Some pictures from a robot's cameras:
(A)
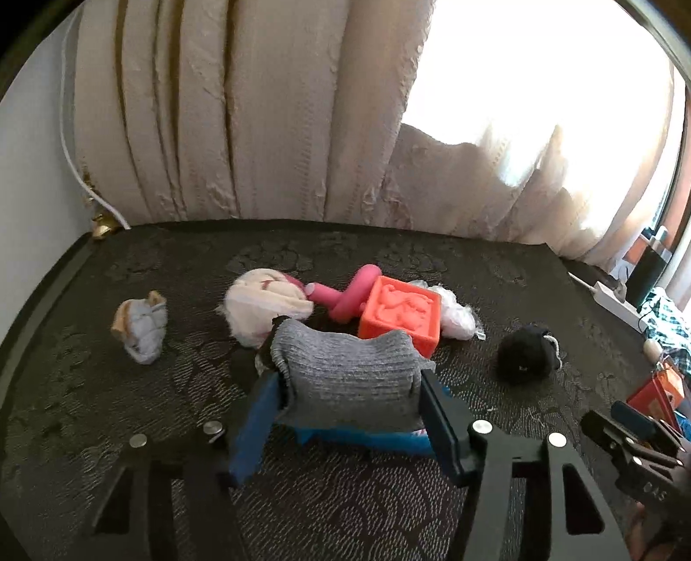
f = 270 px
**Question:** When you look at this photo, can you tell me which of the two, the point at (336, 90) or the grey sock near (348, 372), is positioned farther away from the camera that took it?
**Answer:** the point at (336, 90)

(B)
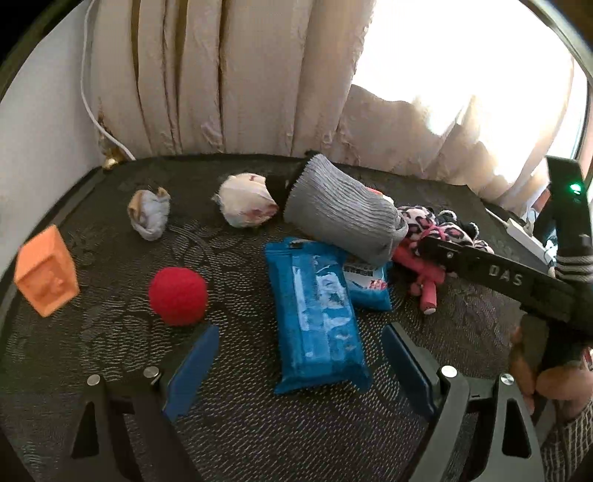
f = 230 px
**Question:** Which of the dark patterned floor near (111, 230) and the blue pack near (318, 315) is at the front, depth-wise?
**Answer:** the blue pack

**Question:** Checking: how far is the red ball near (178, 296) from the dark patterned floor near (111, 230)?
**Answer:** roughly 0.165 m

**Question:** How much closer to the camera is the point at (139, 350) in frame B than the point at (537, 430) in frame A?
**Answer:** 0.037 m

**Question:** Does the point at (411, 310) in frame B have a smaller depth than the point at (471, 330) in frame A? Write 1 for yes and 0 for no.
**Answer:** 1

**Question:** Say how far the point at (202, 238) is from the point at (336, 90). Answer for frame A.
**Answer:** roughly 0.237 m

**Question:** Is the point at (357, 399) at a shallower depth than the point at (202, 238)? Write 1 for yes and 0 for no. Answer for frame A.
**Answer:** 1

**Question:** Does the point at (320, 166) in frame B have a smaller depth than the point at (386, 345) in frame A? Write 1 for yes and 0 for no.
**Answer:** 0

